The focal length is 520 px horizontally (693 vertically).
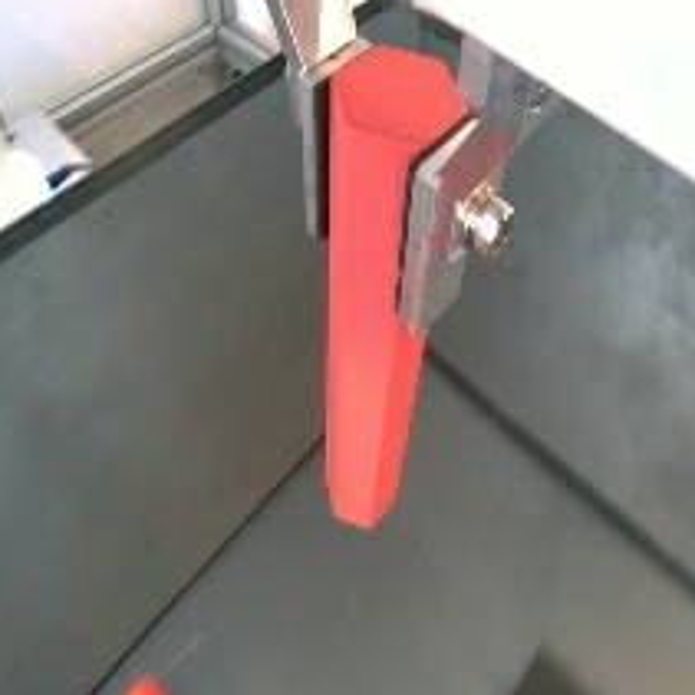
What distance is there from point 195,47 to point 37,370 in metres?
0.637

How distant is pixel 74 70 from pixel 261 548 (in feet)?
2.373

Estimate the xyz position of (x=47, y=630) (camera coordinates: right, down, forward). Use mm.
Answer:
(-194, 138, 328)

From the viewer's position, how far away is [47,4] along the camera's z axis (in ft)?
2.513

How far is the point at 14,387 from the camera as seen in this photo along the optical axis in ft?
1.054

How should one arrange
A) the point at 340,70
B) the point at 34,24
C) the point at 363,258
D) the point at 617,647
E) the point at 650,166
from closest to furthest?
the point at 340,70, the point at 363,258, the point at 617,647, the point at 650,166, the point at 34,24

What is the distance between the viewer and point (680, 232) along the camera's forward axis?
1.284 ft

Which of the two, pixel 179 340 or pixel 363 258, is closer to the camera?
pixel 363 258

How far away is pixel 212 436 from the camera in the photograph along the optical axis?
0.390 meters

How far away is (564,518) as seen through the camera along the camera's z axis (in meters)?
0.410

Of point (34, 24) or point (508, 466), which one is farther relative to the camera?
point (34, 24)

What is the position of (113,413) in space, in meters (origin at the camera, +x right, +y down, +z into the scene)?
(-0.161, 0.034, 0.353)

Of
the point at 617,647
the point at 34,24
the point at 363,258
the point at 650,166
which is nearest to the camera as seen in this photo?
the point at 363,258

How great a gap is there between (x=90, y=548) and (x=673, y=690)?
0.403m

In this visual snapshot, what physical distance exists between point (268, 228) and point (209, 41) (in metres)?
0.560

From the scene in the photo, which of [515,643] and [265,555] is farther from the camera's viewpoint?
[265,555]

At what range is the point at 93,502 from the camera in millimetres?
345

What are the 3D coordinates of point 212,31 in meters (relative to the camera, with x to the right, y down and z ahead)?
(-0.223, -0.393, 0.855)

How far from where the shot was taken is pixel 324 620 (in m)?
0.372

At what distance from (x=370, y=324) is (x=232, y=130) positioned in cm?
28.7

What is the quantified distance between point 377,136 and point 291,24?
0.087ft

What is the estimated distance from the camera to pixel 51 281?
1.096 feet

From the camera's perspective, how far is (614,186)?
415mm
